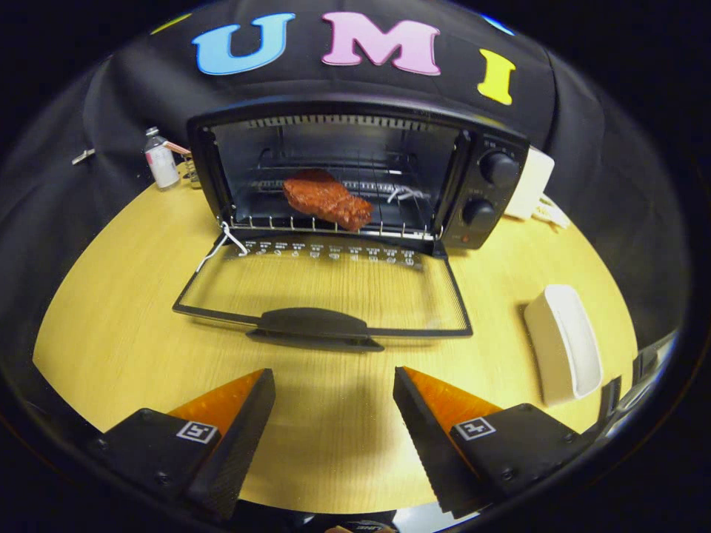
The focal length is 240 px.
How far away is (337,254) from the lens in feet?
0.935

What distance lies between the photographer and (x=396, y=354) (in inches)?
8.06

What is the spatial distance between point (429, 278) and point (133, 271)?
1.327 ft

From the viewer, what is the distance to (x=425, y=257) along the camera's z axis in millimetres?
296

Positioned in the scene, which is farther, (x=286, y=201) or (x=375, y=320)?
(x=286, y=201)

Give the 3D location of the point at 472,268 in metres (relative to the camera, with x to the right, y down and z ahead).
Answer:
(0.152, 0.001, 0.291)

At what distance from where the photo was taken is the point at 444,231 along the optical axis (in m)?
0.262

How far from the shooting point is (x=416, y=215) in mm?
288

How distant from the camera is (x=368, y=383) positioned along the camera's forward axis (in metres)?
0.183

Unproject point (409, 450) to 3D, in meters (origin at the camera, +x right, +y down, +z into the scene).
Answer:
(0.050, 0.171, 0.139)

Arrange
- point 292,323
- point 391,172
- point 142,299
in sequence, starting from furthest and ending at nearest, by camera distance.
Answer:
1. point 391,172
2. point 142,299
3. point 292,323

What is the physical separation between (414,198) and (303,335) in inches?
9.36

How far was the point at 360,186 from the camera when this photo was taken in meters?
0.325

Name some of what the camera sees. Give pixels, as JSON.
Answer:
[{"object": "wire rack", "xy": [331, 222]}]

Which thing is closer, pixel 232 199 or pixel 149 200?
pixel 232 199

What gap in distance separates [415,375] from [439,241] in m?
0.178

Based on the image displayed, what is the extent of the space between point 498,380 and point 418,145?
35.4cm

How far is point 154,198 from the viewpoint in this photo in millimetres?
379
